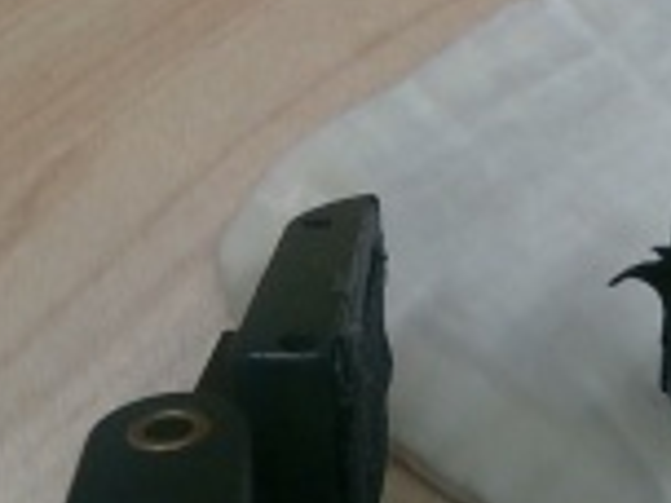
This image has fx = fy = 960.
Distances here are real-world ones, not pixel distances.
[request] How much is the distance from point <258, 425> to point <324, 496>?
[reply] 0.8 centimetres
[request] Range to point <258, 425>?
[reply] 7.6 centimetres
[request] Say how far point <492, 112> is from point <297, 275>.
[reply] 5.5 centimetres
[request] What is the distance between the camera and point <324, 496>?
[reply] 7.6 centimetres
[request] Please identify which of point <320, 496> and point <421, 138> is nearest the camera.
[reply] point <320, 496>
